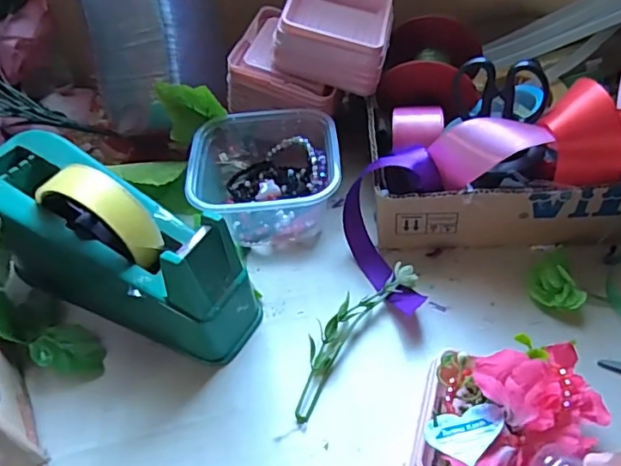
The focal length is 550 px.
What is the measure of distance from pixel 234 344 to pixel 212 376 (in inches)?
1.02

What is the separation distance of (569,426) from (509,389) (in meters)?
0.039

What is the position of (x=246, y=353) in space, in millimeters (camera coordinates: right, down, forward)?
(-45, 85, 397)

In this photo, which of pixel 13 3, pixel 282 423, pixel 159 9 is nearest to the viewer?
pixel 282 423

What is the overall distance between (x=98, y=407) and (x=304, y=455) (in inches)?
5.72

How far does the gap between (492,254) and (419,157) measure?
0.098 meters

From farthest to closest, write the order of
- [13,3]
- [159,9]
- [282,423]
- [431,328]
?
[13,3] → [159,9] → [431,328] → [282,423]

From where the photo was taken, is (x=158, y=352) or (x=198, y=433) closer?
(x=198, y=433)

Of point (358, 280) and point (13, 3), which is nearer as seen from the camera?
point (358, 280)

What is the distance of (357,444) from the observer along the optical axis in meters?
0.344

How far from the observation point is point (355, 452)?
34.1 centimetres

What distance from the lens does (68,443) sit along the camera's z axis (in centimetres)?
36.7

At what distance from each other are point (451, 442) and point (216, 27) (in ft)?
1.387

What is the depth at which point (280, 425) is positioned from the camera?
0.357 m

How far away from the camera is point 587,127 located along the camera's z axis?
0.359 metres

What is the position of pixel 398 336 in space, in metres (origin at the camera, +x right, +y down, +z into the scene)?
(0.064, 0.075, 0.397)

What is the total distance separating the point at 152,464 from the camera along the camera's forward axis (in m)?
0.349

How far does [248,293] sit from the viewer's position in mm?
391

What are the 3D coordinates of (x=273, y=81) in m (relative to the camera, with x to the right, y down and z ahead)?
(-0.032, -0.130, 0.477)

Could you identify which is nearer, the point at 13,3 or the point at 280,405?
the point at 280,405

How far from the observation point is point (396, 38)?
504 mm

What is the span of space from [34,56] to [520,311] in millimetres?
503

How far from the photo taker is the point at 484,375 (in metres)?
0.309
